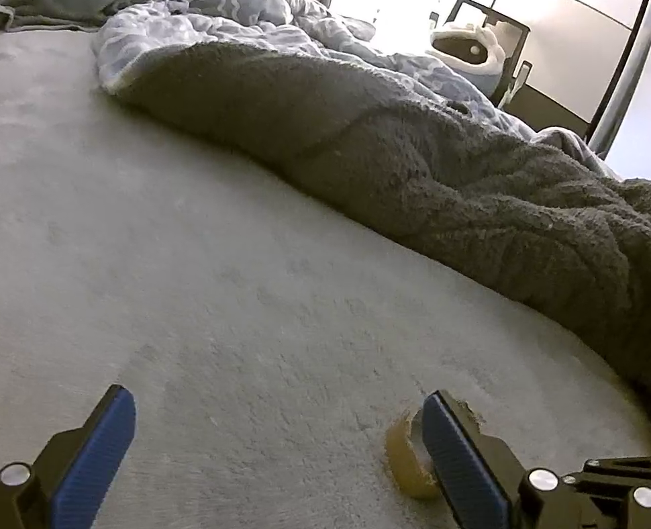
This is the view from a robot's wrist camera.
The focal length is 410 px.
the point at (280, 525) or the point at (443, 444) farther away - The point at (280, 525)
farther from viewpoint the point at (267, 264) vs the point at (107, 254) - The point at (267, 264)
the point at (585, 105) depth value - 1623 millimeters
